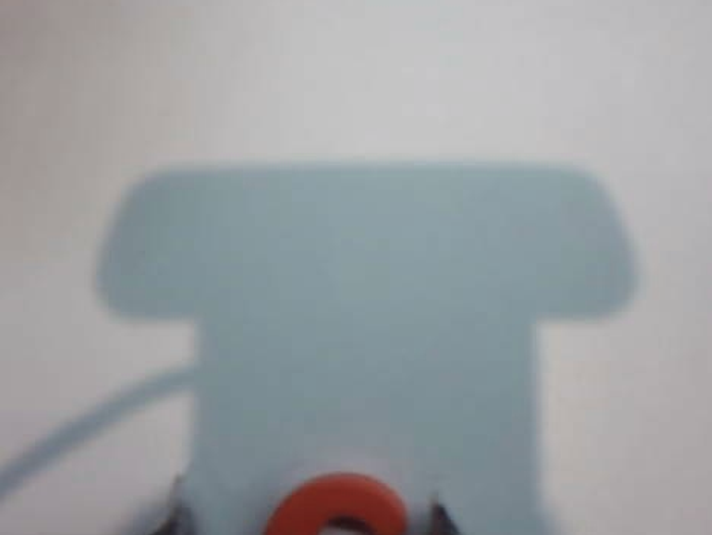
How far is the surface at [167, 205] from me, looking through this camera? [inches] 4
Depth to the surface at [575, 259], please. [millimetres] 98
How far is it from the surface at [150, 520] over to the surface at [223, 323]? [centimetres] 3
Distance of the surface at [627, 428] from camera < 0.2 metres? yes
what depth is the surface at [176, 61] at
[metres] 0.10
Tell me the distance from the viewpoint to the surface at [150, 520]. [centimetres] 10
